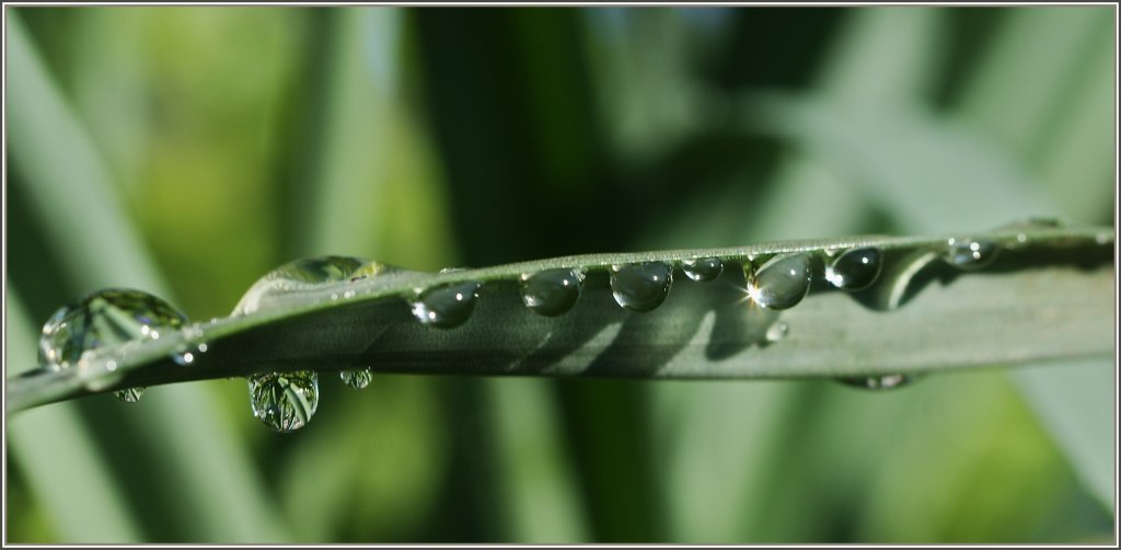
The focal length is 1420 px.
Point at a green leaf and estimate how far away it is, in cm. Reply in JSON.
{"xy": [667, 328], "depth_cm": 5.2}
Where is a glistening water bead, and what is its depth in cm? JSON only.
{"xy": [305, 277], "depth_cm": 4.9}
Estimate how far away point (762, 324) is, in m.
0.054
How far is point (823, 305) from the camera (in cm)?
5.5
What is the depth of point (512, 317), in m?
0.048
